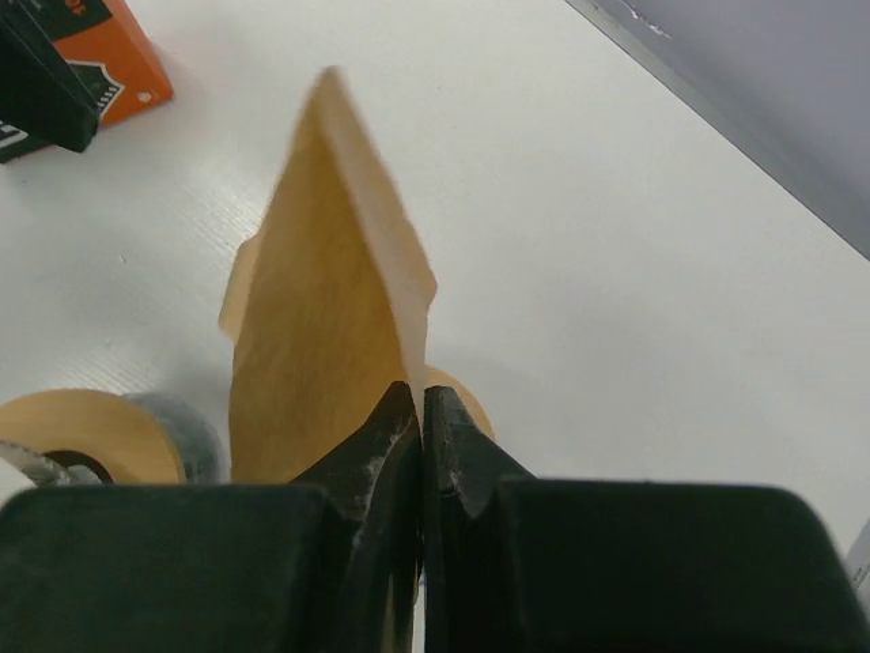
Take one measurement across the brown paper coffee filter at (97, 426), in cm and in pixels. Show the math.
Actual size: about 3.2 cm
Edge pixels: (87, 455), (109, 395)
Size in the image = sqrt((109 - 87)^2 + (455 - 395)^2) = 64 px
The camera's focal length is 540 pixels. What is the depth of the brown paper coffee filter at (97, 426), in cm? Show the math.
Distance from the camera = focal length * actual size / size in the image = 540 * 3.2 / 64 = 27.0 cm
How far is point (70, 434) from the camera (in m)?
0.28
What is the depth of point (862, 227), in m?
0.46
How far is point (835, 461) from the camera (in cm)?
44.2
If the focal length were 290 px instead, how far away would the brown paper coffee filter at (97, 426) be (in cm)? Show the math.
Distance from the camera = focal length * actual size / size in the image = 290 * 3.2 / 64 = 14.5 cm
